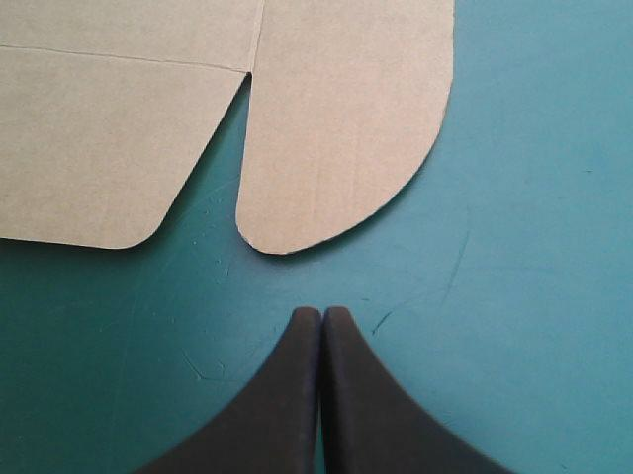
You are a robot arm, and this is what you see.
Which is closest to the camera between pixel x=339, y=414 and pixel x=458, y=405? pixel x=339, y=414
Which is closest to the camera between pixel x=357, y=370 and pixel x=400, y=372? pixel x=357, y=370
Which is closest to the camera between pixel x=226, y=434 and pixel x=418, y=362? pixel x=226, y=434
Need depth of pixel x=404, y=432 from the camera. [cm] 6.9
Give me the direct distance from pixel x=418, y=362 to pixel x=458, y=405. [cm] 2.0
How far apart are pixel x=400, y=372 and pixel x=339, y=414 in real space, point to point? [cm] 11.6
